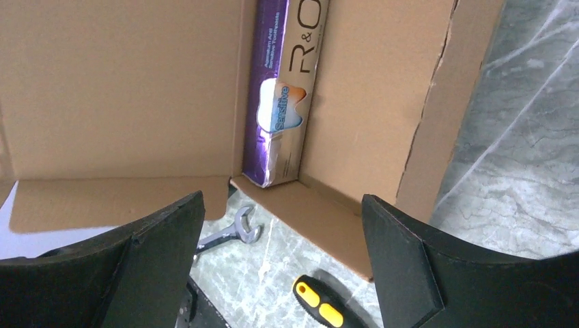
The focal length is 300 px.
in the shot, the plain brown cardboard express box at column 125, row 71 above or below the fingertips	above
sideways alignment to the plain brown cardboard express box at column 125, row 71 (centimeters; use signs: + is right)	-13.0
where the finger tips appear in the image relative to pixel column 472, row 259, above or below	above
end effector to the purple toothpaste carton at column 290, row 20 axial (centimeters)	15.9
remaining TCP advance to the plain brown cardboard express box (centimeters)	12.6
